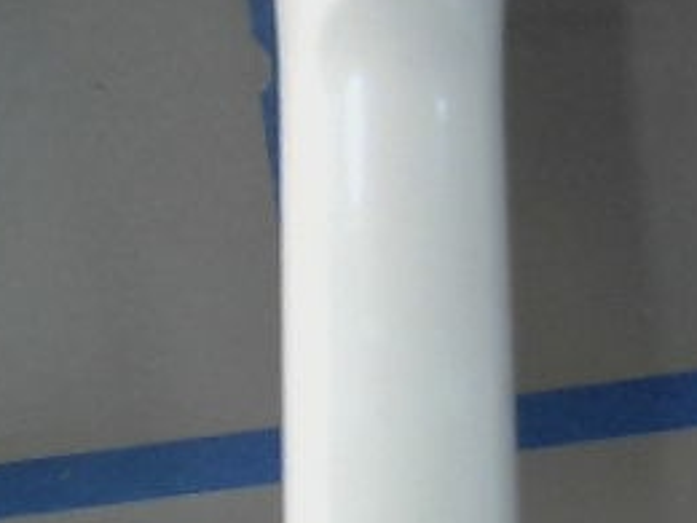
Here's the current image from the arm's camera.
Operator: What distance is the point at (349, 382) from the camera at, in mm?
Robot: 140
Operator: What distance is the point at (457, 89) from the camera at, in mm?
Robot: 145
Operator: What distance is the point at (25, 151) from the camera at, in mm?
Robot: 195
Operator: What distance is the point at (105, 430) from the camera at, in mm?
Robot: 203
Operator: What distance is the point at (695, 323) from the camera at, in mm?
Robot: 203
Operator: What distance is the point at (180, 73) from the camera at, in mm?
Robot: 192
